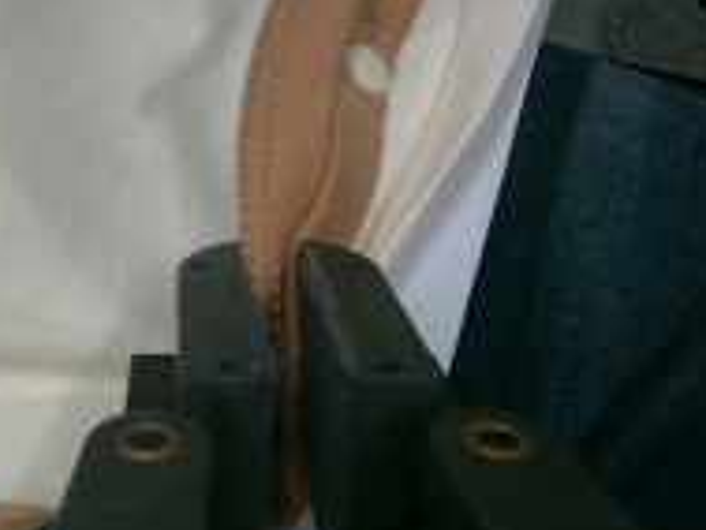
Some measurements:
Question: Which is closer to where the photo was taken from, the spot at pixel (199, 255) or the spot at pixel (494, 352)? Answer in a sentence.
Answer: Pretty sure it's the spot at pixel (199, 255).

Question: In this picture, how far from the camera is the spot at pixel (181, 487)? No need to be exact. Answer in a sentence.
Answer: It's about 62 millimeters away.

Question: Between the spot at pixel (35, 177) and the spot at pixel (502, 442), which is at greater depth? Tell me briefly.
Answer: the spot at pixel (35, 177)

